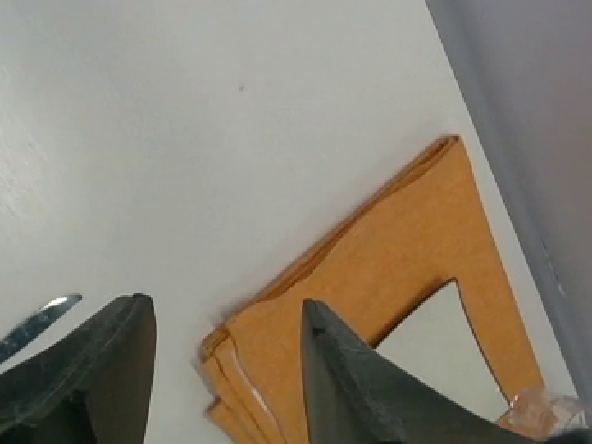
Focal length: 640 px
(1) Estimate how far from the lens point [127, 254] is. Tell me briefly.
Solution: The range from the camera to point [127, 254] is 52.8 cm.
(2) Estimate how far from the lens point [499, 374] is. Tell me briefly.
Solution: The range from the camera to point [499, 374] is 81.1 cm.
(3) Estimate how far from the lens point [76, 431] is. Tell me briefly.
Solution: The range from the camera to point [76, 431] is 8.2 cm.
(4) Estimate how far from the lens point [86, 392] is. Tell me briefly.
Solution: The range from the camera to point [86, 392] is 8.6 cm.
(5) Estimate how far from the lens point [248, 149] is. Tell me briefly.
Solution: The range from the camera to point [248, 149] is 58.5 cm.
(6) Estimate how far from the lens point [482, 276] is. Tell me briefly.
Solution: The range from the camera to point [482, 276] is 76.7 cm.
